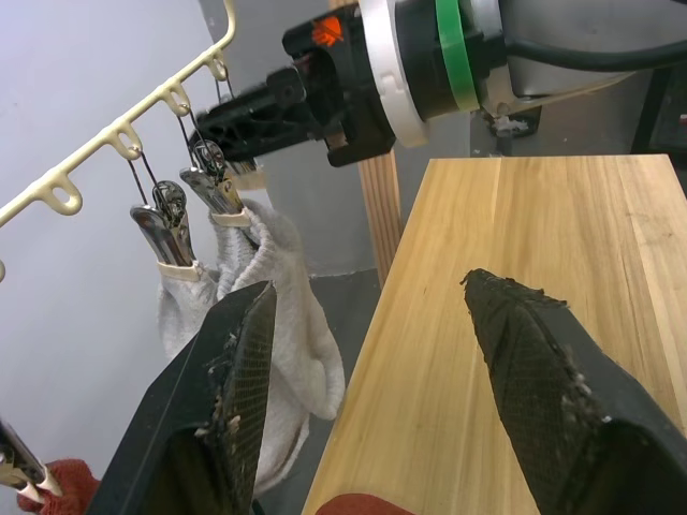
Operator: Which of the spot at pixel (x=561, y=470) and the spot at pixel (x=438, y=254) is the camera farther from?
Robot: The spot at pixel (x=438, y=254).
Operator: Which of the spot at pixel (x=607, y=234) and the spot at pixel (x=362, y=491) is the camera farther from?
Robot: The spot at pixel (x=607, y=234).
Operator: Which of the spot at pixel (x=532, y=355) and the spot at pixel (x=422, y=259) is the camera farther from?
Robot: The spot at pixel (x=422, y=259).
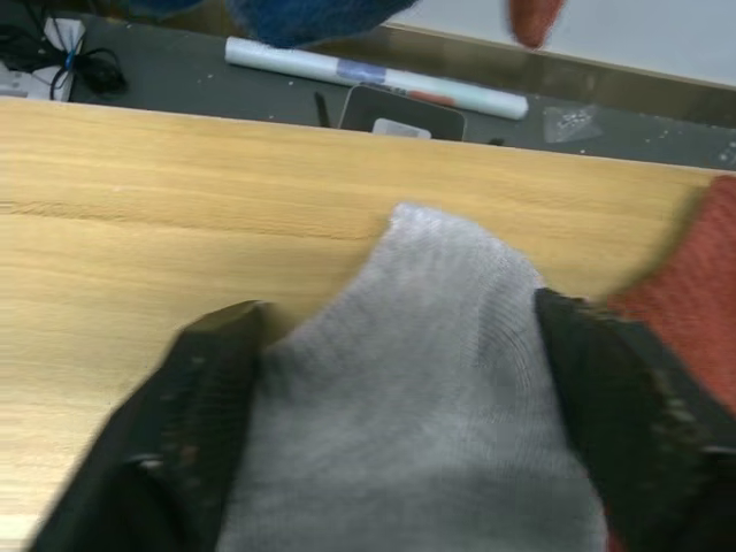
Operator: Which of the spot at pixel (x=666, y=225) and the spot at pixel (x=492, y=409) is the camera farther from?
Robot: The spot at pixel (x=666, y=225).
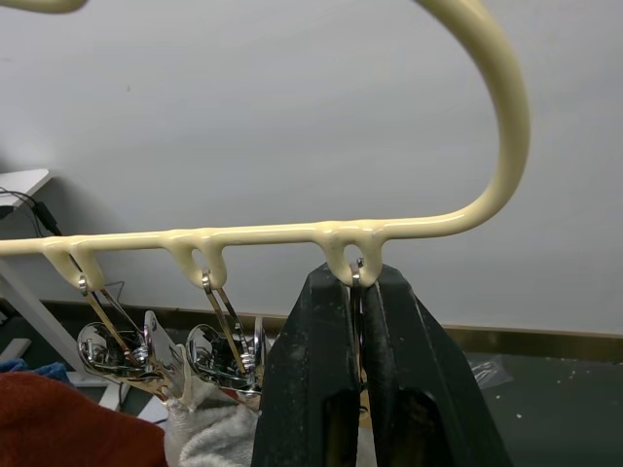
Operator: Which of the spot at pixel (x=43, y=227) and the spot at pixel (x=349, y=240) is the camera farther from?
Robot: The spot at pixel (x=43, y=227).
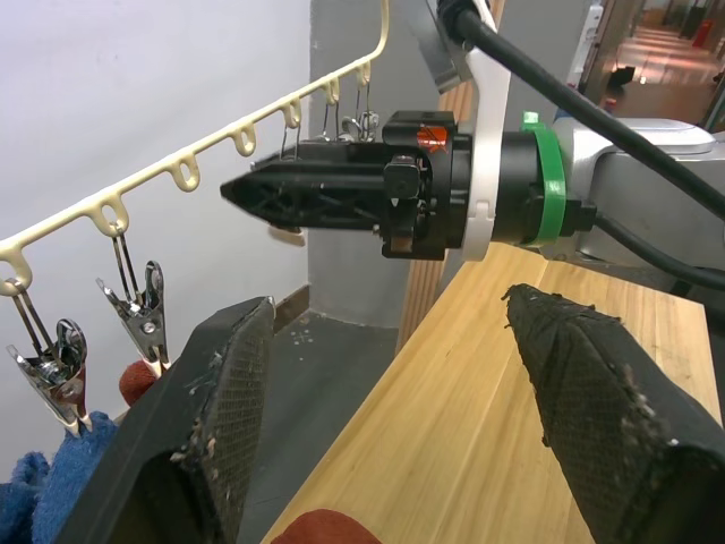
Operator: Which of the spot at pixel (x=608, y=392) and the spot at pixel (x=587, y=282) is the camera farther from?
Robot: The spot at pixel (x=587, y=282).
